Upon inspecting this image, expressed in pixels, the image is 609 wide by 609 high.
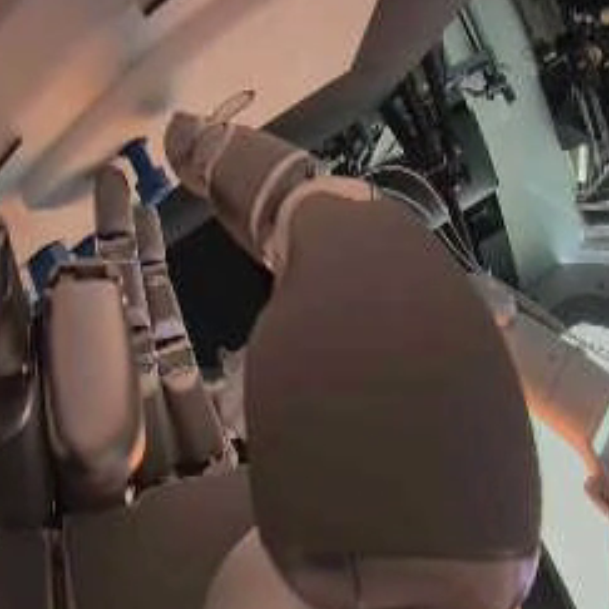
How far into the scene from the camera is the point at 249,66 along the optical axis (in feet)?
0.407

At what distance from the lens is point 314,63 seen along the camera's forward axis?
0.179 metres

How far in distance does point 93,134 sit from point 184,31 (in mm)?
39

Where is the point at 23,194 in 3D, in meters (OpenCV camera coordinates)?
(-0.098, -0.031, 0.089)

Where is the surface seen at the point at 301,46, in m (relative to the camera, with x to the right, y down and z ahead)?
(0.002, -0.098, 0.143)

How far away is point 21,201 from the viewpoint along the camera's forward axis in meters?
0.091

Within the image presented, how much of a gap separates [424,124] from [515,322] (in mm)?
308

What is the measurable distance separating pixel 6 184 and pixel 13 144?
0.167ft

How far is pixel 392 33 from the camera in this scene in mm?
211

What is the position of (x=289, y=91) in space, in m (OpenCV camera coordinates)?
(-0.006, -0.108, 0.198)

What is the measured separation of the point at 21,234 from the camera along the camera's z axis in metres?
0.109

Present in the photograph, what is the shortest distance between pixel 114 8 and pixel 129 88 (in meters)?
0.052

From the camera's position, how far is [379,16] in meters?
0.163

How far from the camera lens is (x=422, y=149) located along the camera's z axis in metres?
0.583

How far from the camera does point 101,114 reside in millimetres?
82

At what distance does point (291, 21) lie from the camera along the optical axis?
114 mm
